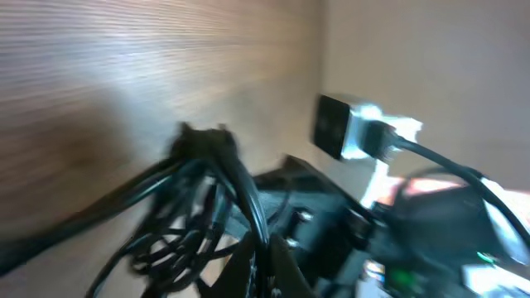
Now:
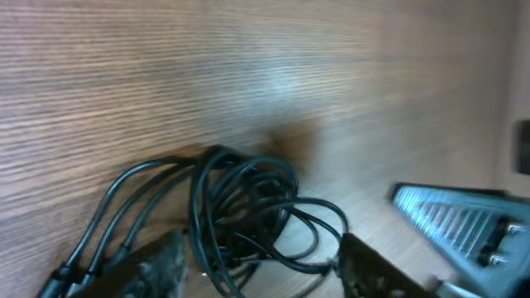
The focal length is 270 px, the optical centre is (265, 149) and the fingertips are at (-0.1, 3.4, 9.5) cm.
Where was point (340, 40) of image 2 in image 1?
[207, 24]
